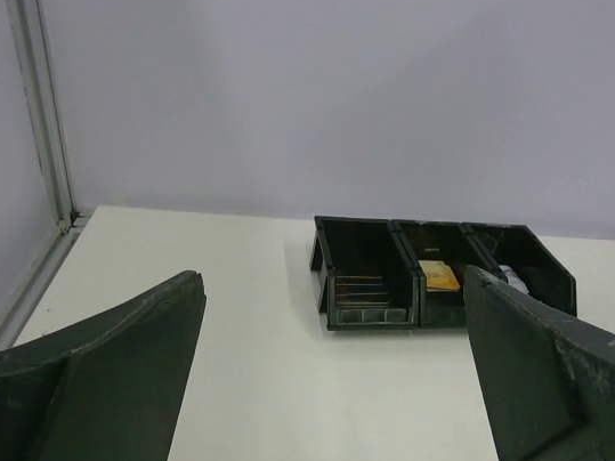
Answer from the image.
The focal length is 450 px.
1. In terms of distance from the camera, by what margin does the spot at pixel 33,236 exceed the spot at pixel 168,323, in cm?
56.7 centimeters
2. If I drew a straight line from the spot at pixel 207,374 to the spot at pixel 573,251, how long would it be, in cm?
70.9 centimeters
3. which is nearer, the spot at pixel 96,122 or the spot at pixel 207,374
the spot at pixel 207,374
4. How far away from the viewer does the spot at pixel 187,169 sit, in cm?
75.4 centimeters
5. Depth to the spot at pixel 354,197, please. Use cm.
80.9 centimeters
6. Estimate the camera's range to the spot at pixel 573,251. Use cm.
82.6 centimeters
